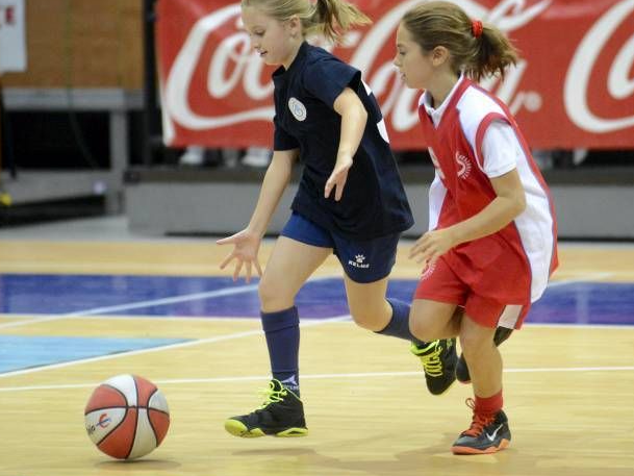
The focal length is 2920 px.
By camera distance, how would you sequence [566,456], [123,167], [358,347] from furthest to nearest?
1. [123,167]
2. [358,347]
3. [566,456]

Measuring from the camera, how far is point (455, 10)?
31.6 ft

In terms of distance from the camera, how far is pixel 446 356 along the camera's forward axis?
1084cm

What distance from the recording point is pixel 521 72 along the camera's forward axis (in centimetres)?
2069

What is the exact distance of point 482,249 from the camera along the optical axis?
378 inches

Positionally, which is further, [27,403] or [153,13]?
[153,13]

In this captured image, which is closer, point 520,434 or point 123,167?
point 520,434

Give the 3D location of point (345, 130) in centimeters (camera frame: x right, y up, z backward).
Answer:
(9, 35, -962)

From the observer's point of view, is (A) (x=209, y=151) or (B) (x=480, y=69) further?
(A) (x=209, y=151)

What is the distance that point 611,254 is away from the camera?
65.4 feet

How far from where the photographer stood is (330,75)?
9.95 m

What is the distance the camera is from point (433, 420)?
419 inches

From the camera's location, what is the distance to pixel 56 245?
22000 millimetres

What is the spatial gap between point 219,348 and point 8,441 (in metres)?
3.76

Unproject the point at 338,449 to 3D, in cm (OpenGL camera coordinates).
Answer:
(7, -70, -972)

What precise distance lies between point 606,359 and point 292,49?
3357 millimetres

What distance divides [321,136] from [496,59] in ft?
2.63

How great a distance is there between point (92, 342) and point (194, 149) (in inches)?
345

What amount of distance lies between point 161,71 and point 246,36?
37.5 inches

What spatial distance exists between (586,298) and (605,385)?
4.74 m

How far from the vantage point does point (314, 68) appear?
10.0 m

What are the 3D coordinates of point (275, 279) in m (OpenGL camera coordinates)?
(-0.14, -0.14, -10.08)

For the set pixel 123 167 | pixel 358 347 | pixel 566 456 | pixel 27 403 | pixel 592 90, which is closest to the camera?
pixel 566 456
